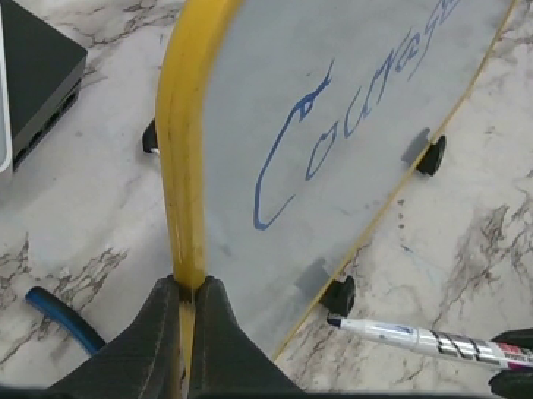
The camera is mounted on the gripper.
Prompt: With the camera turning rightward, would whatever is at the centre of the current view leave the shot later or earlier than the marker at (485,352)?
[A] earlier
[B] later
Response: [A] earlier

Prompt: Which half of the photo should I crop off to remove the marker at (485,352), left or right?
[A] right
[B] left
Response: [A] right

